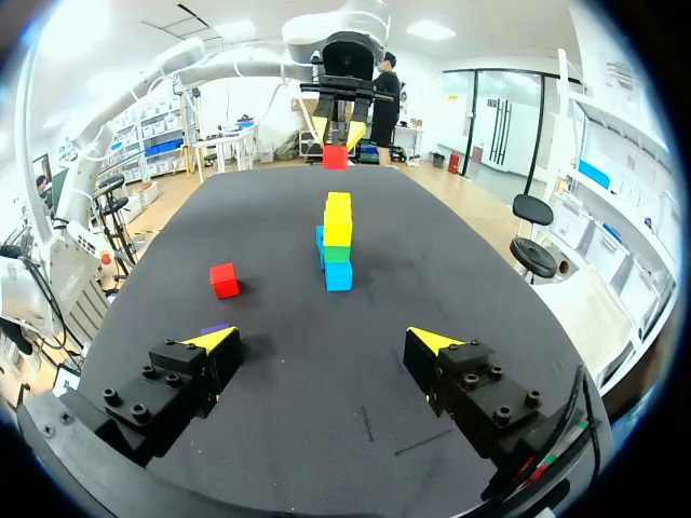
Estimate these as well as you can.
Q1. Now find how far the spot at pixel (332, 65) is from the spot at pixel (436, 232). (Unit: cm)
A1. around 34.9cm

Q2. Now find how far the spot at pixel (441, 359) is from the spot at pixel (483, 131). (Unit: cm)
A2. around 469.4cm

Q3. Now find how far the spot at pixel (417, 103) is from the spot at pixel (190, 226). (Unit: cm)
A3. around 494.4cm

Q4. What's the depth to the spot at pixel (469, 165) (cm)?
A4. around 371.0cm

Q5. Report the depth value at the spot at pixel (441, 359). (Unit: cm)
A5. around 6.9cm

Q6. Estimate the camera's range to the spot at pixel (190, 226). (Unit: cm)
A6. around 40.6cm

